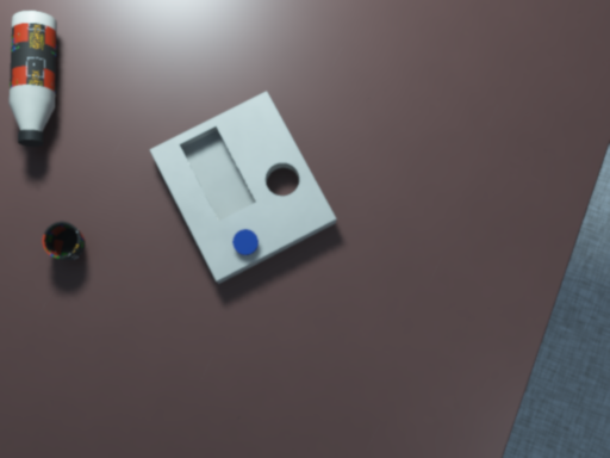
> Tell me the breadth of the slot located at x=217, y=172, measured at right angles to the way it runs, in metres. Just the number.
0.051
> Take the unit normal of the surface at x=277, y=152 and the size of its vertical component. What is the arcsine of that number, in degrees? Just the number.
90
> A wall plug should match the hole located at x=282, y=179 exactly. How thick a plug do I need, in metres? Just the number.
0.042
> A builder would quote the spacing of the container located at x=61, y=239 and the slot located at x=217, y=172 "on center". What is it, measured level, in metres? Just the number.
0.202
